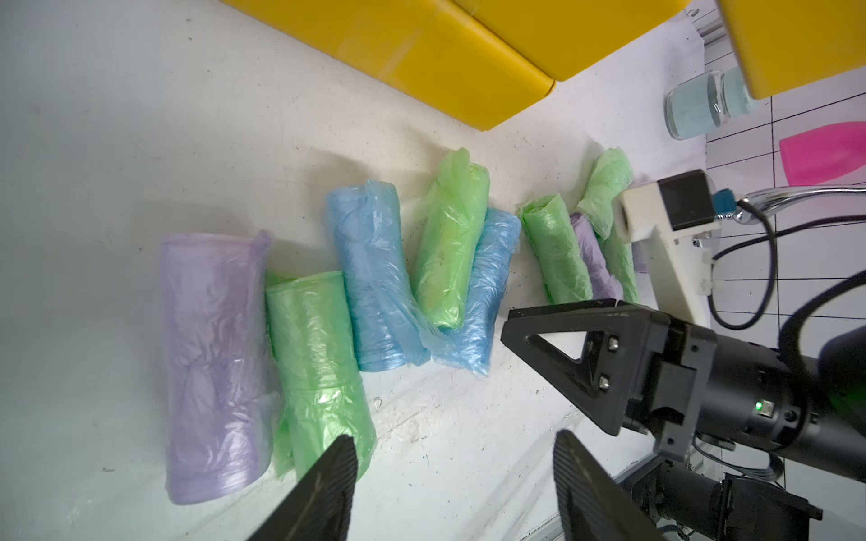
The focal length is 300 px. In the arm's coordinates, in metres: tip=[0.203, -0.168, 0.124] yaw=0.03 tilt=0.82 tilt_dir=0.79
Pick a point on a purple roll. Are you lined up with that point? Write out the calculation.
Purple roll: pixel (223, 384)
Where the gripper would land, going straight down: (353, 382)
Error right in the image ≈ -0.055 m
Error up in the image ≈ 0.009 m
Image right, in the arm's axes = (cos(yaw), sin(yaw)) = (cos(0.03), sin(0.03)) = (1.000, 0.030)
Image up, in the arm's axes = (-sin(yaw), cos(yaw)) = (-0.030, 1.000)
Move = error right * image right + error up * image up = -0.055 * (1.000, 0.030) + 0.009 * (-0.030, 1.000) = (-0.055, 0.007) m
New position = tip + move = (0.203, -0.168) + (-0.055, 0.007) = (0.148, -0.161) m
Distance to move = sqrt((-0.055)^2 + 0.007^2) = 0.055 m
Lined up (within 0.02 m)? 0.055 >= 0.02, so no
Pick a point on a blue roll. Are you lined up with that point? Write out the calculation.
Blue roll: pixel (473, 336)
Where the gripper would land, going straight down: (353, 382)
Error right in the image ≈ 0.078 m
Error up in the image ≈ 0.017 m
Image right, in the arm's axes = (cos(yaw), sin(yaw)) = (cos(0.03), sin(0.03)) = (1.000, 0.030)
Image up, in the arm's axes = (-sin(yaw), cos(yaw)) = (-0.030, 1.000)
Move = error right * image right + error up * image up = 0.078 * (1.000, 0.030) + 0.017 * (-0.030, 1.000) = (0.077, 0.019) m
New position = tip + move = (0.203, -0.168) + (0.077, 0.019) = (0.280, -0.149) m
Distance to move = sqrt(0.077^2 + 0.019^2) = 0.079 m
Lined up (within 0.02 m)? 0.079 >= 0.02, so no
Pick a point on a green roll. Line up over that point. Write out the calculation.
Green roll: pixel (542, 215)
Where the gripper would land, going straight down: (353, 382)
Error right in the image ≈ 0.163 m
Error up in the image ≈ 0.105 m
Image right, in the arm's axes = (cos(yaw), sin(yaw)) = (cos(0.03), sin(0.03)) = (1.000, 0.030)
Image up, in the arm's axes = (-sin(yaw), cos(yaw)) = (-0.030, 1.000)
Move = error right * image right + error up * image up = 0.163 * (1.000, 0.030) + 0.105 * (-0.030, 1.000) = (0.160, 0.110) m
New position = tip + move = (0.203, -0.168) + (0.160, 0.110) = (0.363, -0.058) m
Distance to move = sqrt(0.160^2 + 0.110^2) = 0.194 m
Lined up to begin with (within 0.02 m)? 0.194 >= 0.02, so no
